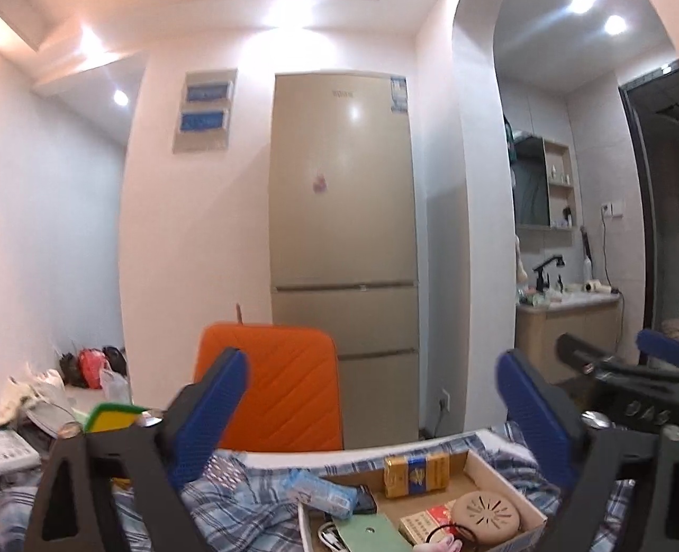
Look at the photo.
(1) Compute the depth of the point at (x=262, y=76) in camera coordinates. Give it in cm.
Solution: 152.1 cm
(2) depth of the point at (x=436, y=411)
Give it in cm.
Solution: 155.7 cm
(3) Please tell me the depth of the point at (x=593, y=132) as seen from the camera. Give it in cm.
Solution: 154.3 cm
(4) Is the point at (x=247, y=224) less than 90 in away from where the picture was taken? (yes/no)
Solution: Yes
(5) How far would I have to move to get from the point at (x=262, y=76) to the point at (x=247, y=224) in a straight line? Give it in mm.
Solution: 845 mm
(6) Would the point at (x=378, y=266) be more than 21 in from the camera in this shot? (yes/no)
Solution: Yes
